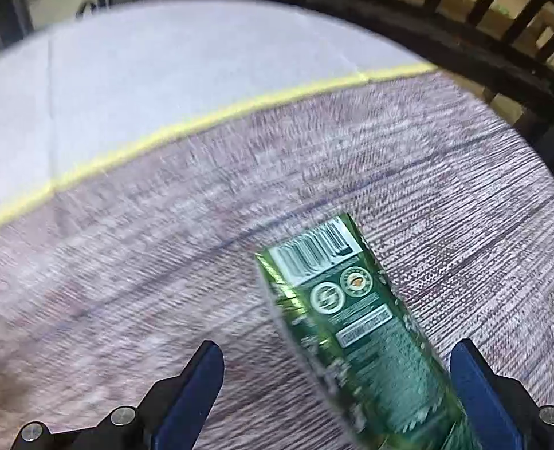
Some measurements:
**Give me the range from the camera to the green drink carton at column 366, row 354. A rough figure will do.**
5 inches

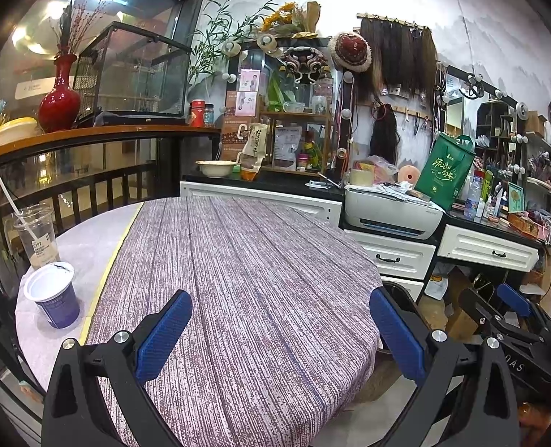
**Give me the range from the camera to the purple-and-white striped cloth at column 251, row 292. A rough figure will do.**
12 inches

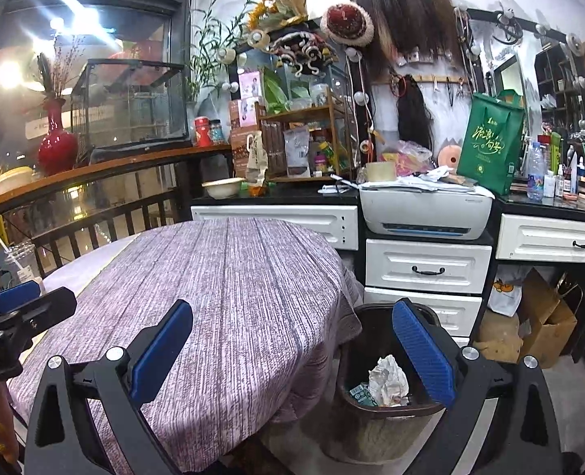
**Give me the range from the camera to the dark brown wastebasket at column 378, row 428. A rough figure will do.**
12 inches

